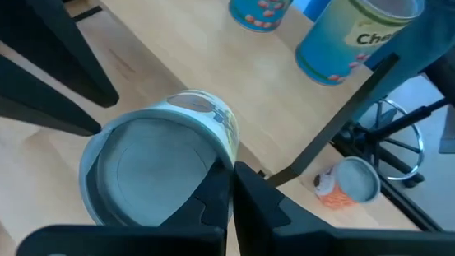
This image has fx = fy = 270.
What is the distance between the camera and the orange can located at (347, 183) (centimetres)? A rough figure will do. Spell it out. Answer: thirty-six centimetres
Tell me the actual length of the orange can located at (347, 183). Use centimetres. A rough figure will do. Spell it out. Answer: eight centimetres
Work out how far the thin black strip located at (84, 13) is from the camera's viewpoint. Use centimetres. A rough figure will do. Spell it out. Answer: forty-six centimetres
